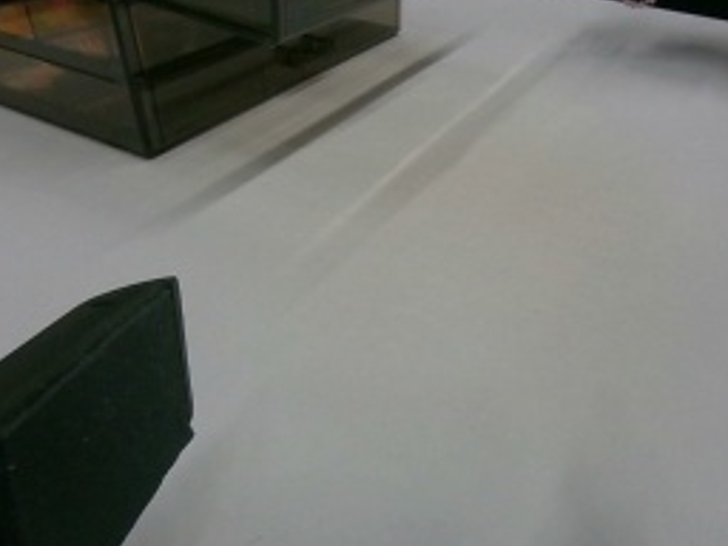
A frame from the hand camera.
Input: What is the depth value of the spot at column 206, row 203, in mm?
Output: 268 mm
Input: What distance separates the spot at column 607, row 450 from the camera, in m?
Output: 0.166 m
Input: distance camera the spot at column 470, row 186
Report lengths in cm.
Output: 27.9 cm
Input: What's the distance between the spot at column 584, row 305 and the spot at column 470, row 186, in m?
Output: 0.088 m
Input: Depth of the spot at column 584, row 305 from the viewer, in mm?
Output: 214 mm
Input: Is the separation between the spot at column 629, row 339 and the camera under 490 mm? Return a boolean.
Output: true
